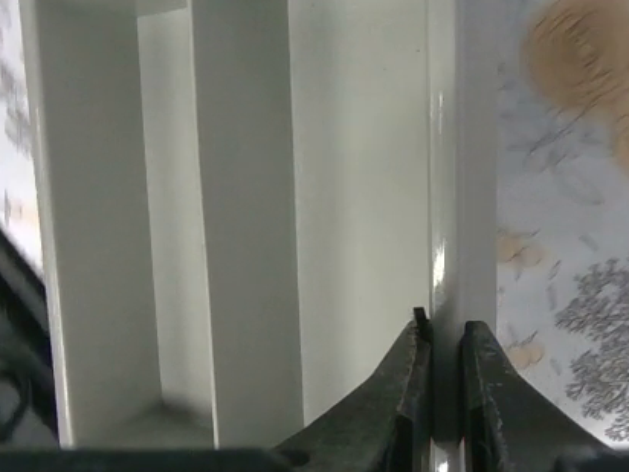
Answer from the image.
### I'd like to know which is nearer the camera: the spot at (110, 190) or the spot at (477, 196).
Going with the spot at (477, 196).

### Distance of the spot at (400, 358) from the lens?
The camera is 0.118m from the spot at (400, 358).

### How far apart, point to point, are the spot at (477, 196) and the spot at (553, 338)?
Looks like 0.136m.

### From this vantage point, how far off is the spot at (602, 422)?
Close to 0.260m.

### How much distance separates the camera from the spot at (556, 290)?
0.248m from the camera.

